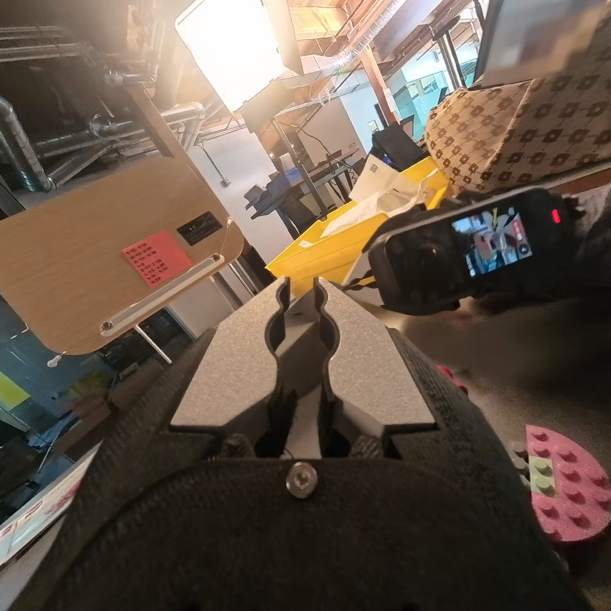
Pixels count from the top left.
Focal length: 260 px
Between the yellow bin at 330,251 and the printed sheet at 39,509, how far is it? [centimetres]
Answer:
~56.3 cm.
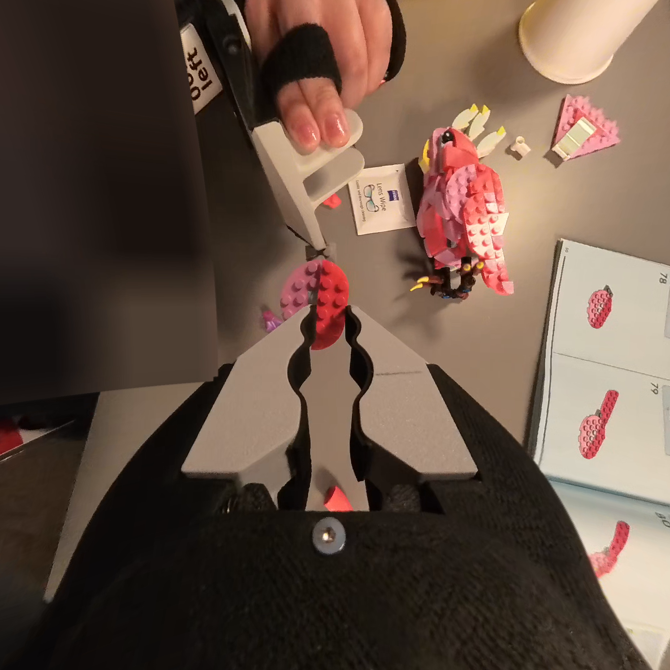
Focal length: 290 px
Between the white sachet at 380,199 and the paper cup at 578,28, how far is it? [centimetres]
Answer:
~20.3 cm.
